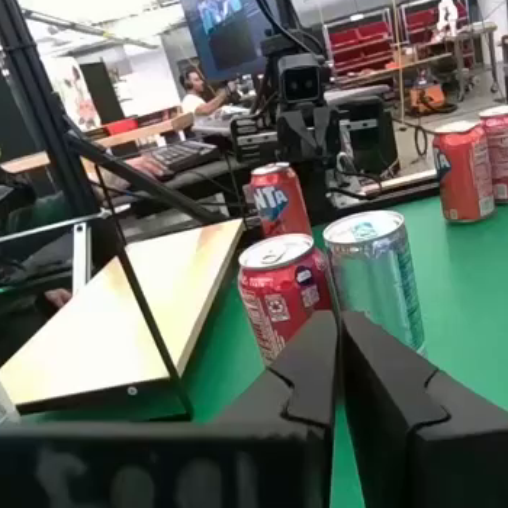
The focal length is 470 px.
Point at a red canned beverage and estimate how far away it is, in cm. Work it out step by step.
Position in the image: (460, 148)
Edge pixels: (456, 123), (470, 220)
Span in pixels = √((470 − 456)² + (220 − 123)²) = 98 px
Physical span ≈ 12.3 cm
Distance from the camera = focal length × physical span / span in pixels = 470 × 12.3 / 98 = 59.0 cm
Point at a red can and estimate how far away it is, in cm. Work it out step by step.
Position in the image: (283, 291)
Edge pixels: (245, 309), (327, 279)
Span in pixels = √((327 − 245)² + (309 − 279)²) = 87 px
Physical span ≈ 6.0 cm
Distance from the camera = focal length × physical span / span in pixels = 470 × 6.0 / 87 = 32.4 cm
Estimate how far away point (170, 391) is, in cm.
39.0
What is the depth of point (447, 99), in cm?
535.8
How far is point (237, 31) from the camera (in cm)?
138.5
